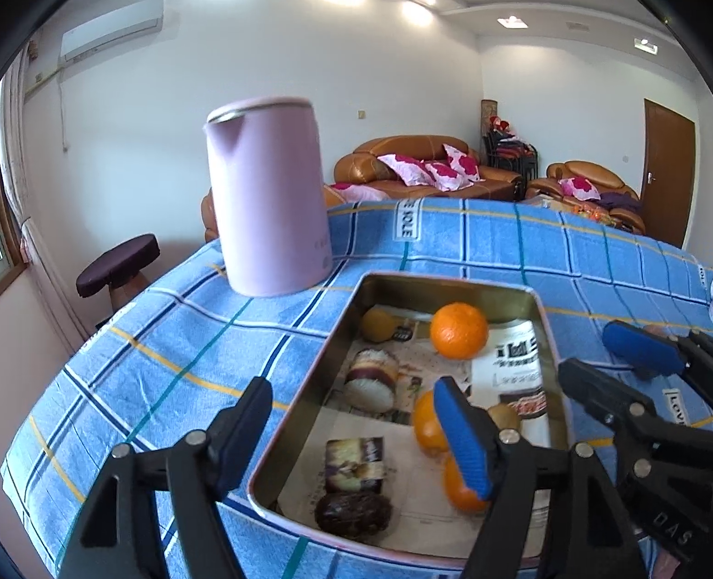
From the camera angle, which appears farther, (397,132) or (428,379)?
(397,132)

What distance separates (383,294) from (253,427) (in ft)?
0.593

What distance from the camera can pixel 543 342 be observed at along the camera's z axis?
6.45 inches

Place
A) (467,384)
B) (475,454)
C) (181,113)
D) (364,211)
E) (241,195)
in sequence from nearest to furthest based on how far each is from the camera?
(475,454) → (467,384) → (241,195) → (364,211) → (181,113)

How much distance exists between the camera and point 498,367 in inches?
7.47

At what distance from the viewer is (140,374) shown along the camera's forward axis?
189 millimetres

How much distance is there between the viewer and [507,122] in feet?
9.921

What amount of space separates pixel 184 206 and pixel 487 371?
207.2 centimetres

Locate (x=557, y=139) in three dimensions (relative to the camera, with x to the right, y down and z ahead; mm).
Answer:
(2762, -2135, 2712)

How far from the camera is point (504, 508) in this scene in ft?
0.134

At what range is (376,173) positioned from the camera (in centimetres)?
215.3

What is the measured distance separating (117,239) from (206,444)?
2100 mm

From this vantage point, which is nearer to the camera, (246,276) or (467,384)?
(467,384)

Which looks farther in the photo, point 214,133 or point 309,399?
point 214,133

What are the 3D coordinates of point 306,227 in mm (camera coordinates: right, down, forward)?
(-53, -67, 293)

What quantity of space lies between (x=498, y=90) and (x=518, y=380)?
4673 millimetres

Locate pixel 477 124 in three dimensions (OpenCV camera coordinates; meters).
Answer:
(1.770, -2.458, 3.337)

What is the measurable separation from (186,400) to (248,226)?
0.178 metres

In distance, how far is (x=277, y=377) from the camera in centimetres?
20.4

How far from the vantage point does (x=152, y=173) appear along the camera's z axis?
1.405 metres

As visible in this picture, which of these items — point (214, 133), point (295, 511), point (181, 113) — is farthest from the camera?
point (181, 113)

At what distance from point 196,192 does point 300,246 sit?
1.865 metres

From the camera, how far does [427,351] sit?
0.214 meters
